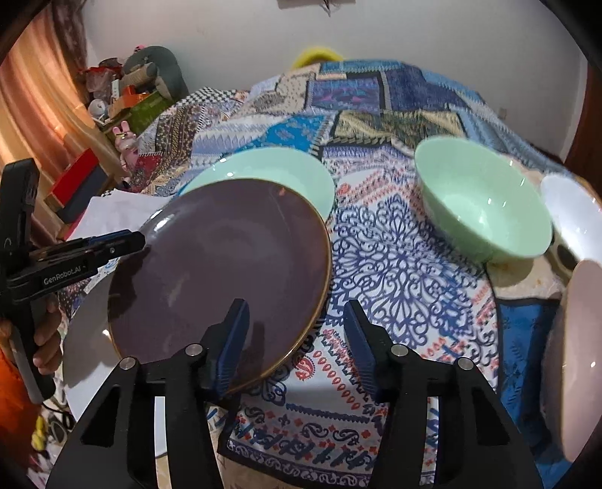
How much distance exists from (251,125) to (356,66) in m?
0.392

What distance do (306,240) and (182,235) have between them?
122mm

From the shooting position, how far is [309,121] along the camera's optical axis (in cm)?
33.6

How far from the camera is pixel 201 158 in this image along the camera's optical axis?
1.525ft

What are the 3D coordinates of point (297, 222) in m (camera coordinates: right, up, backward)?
(0.002, 0.021, -0.175)

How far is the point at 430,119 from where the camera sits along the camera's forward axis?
328mm

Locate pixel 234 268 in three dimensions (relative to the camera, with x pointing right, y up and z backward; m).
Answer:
(-0.047, -0.014, -0.178)

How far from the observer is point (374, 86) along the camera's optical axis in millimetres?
454

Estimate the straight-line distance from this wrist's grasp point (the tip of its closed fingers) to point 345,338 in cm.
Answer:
3.6

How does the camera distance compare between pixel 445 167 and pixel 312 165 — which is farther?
pixel 312 165

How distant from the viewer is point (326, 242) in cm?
15.3

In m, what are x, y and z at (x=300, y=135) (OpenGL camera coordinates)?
(0.009, 0.166, -0.310)

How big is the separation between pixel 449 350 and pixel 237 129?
1.706 feet

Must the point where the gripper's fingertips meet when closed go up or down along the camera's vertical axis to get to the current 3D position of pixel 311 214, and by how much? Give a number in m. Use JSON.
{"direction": "up", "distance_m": 0.063}

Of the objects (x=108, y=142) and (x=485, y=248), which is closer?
(x=485, y=248)

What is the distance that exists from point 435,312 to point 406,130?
1.051ft

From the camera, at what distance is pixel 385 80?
455 mm

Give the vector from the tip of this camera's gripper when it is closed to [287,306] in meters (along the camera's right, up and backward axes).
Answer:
(-0.006, 0.001, -0.014)

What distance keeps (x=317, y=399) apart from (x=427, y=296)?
0.095 meters

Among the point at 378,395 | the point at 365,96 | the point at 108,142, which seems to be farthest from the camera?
the point at 108,142

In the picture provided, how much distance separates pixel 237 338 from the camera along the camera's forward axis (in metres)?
0.092

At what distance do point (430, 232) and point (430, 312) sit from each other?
7.4 cm

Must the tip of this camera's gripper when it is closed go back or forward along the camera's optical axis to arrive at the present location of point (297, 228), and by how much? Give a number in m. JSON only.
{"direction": "forward", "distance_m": 0.044}

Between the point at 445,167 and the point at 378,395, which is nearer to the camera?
the point at 378,395

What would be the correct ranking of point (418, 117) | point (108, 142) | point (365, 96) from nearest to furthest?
1. point (418, 117)
2. point (365, 96)
3. point (108, 142)

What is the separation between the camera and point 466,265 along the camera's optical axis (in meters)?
0.142

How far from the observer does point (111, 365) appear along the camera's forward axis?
0.152m
